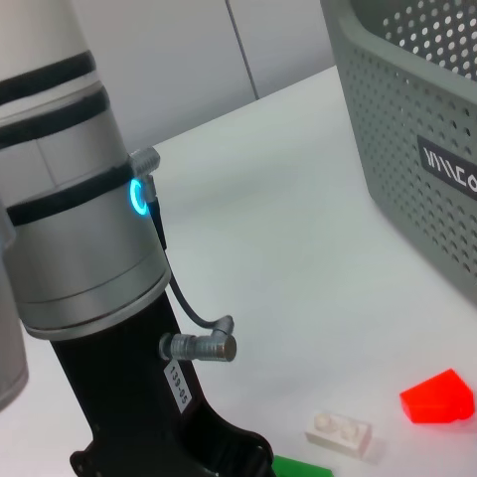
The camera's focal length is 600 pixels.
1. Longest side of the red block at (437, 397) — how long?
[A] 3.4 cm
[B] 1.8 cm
[A]
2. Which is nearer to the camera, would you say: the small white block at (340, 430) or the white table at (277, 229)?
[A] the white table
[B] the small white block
[B]
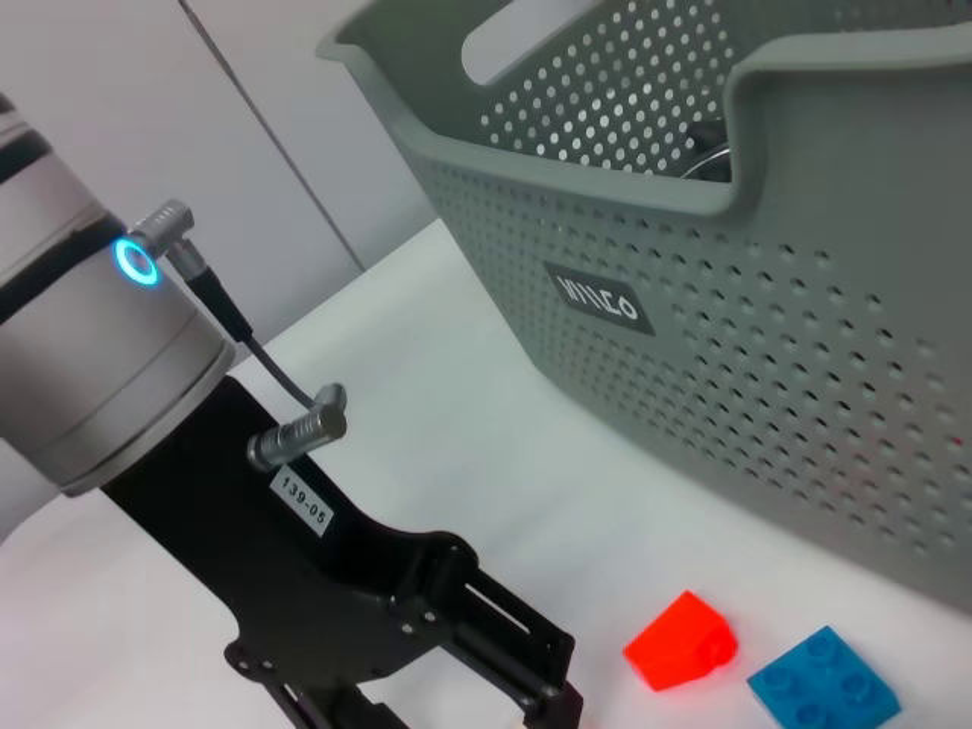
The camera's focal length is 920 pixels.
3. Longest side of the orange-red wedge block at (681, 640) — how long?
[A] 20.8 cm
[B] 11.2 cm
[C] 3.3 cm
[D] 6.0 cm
[C]
